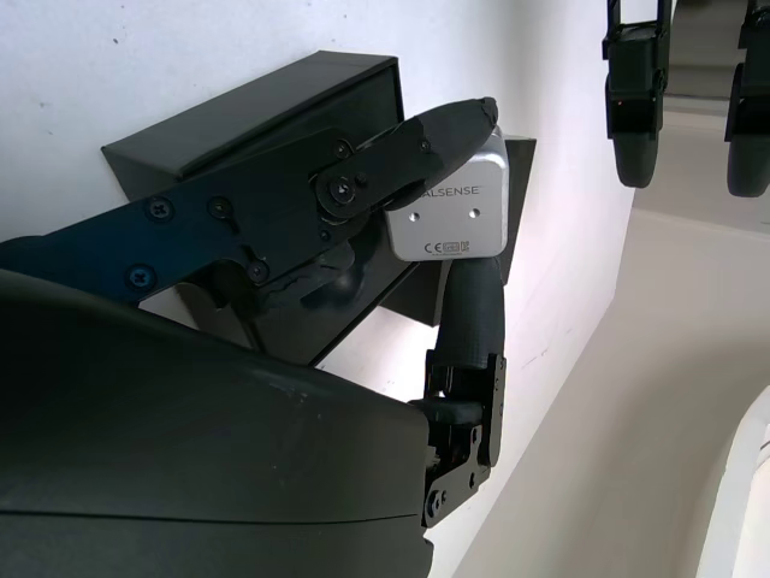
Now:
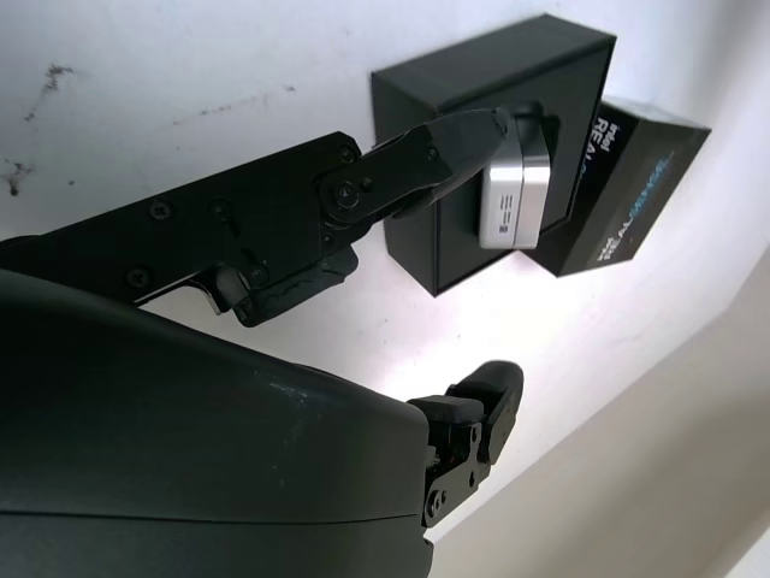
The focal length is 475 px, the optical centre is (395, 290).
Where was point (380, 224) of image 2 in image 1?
hidden
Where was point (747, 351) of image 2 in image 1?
[642, 329]
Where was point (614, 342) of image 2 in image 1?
[525, 364]
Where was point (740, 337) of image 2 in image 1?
[632, 319]
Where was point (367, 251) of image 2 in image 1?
hidden
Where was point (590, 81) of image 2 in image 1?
[386, 107]
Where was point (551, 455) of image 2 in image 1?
[505, 496]
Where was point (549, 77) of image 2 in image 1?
[332, 110]
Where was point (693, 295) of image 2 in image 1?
[580, 295]
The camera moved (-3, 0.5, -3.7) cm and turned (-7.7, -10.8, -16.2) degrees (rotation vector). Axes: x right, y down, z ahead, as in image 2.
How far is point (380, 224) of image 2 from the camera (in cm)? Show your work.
Match in image 1: hidden, so can't triangulate
Depth by eye ≈ 21.8 cm
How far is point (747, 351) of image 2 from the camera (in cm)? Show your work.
Match in image 1: (642, 329)
Lens distortion: small
With the camera's turn undone = (642, 329) rotated by (7.7, 10.8, 16.2) degrees = (749, 355)
Shift in y = 355 - 351 = 4 px, too small to triangulate
Depth by eye ≈ 101.5 cm
